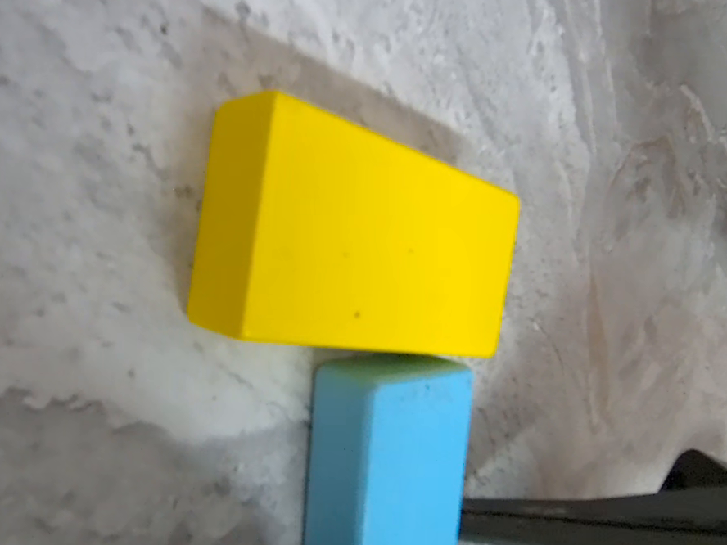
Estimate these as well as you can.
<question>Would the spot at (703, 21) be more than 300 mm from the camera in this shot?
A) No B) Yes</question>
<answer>A)</answer>
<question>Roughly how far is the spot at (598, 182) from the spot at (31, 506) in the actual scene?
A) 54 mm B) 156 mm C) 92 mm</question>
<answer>B)</answer>
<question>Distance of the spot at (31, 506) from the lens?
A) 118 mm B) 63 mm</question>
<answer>B)</answer>
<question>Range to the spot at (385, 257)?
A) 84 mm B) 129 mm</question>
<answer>A)</answer>
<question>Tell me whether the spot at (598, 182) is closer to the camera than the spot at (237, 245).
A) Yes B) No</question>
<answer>B)</answer>
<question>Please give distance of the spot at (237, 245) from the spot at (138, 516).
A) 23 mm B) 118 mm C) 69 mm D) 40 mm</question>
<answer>D)</answer>
